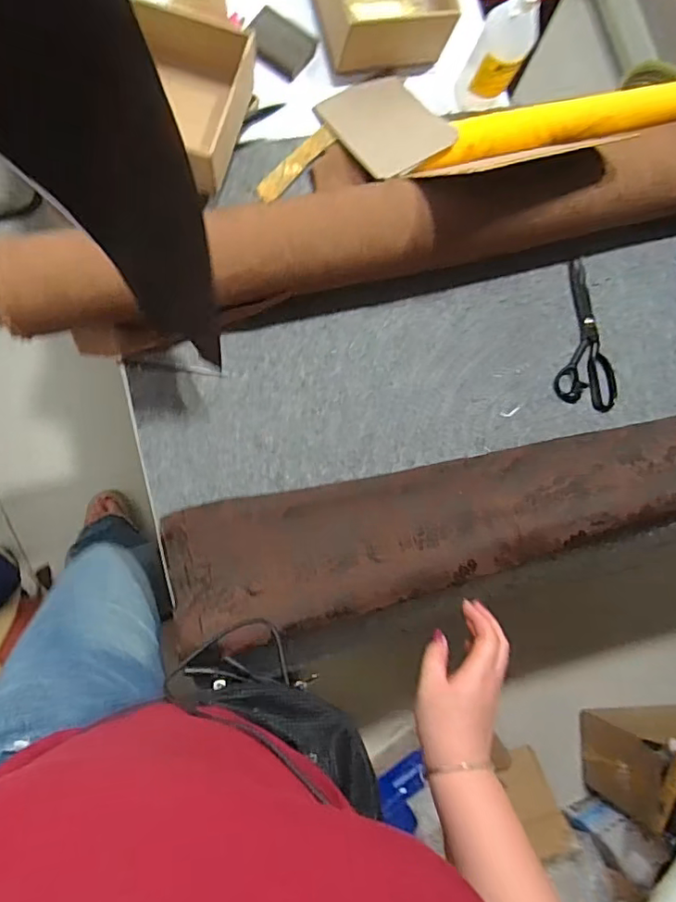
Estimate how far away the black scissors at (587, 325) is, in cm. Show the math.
Edges: (581, 260), (563, 402)
Actual span across the view ≈ 22.5 cm
Apparent span = √((581 - 563)² + (402 - 260)²) = 143 px
Focal length ≈ 560 px
Distance from the camera = focal length × actual span / apparent span = 560 × 22.5 / 143 = 88.1 cm
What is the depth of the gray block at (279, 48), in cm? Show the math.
Edges: (250, 21), (308, 64)
Actual span across the view ≈ 10.9 cm
Apparent span = √((308 - 250)² + (64 - 21)²) = 72 px
Distance from the camera = focal length × actual span / apparent span = 560 × 10.9 / 72 = 84.8 cm
